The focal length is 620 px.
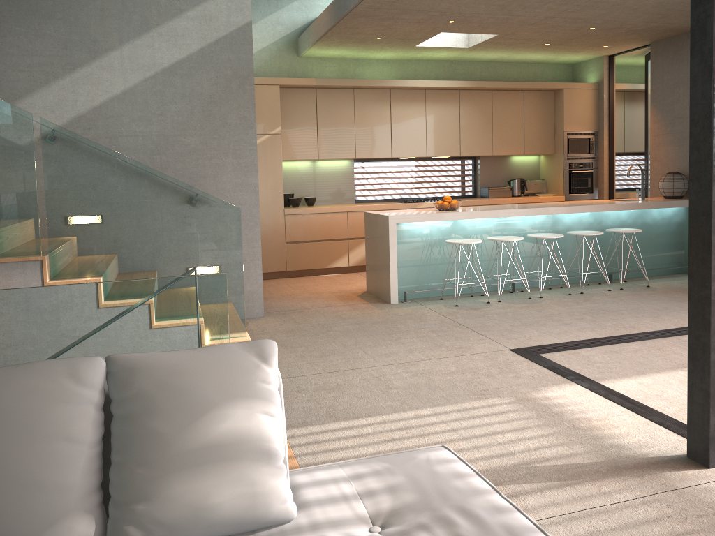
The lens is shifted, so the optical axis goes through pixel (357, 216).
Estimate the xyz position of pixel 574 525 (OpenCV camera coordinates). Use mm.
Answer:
(811, 1157, 2309)

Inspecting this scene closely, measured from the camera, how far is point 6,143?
3966 millimetres

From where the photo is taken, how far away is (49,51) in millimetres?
5199

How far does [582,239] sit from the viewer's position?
7.07 meters

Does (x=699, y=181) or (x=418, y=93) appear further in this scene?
(x=418, y=93)

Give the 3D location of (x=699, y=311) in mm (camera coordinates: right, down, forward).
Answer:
(1502, 419, 2711)

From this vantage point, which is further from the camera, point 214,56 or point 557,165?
point 557,165

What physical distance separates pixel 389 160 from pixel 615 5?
3805 millimetres

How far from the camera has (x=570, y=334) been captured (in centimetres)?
493

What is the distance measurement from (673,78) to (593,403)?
585 cm

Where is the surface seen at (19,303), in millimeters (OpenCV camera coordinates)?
(-1165, 302, 2126)

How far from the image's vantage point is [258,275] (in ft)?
19.1

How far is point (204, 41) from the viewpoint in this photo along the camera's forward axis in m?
5.56

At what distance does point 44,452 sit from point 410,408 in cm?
230

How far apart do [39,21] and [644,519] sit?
5.45 m

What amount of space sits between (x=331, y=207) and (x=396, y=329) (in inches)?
123

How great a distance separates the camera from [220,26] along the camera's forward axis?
559 centimetres

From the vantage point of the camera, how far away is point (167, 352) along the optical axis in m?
1.72

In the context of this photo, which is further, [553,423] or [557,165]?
[557,165]

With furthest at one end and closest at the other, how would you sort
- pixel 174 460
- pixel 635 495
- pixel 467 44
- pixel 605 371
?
1. pixel 467 44
2. pixel 605 371
3. pixel 635 495
4. pixel 174 460

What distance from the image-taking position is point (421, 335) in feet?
16.5

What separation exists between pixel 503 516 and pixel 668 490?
1277 mm

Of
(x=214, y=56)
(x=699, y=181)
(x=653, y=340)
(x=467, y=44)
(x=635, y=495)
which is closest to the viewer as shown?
(x=635, y=495)
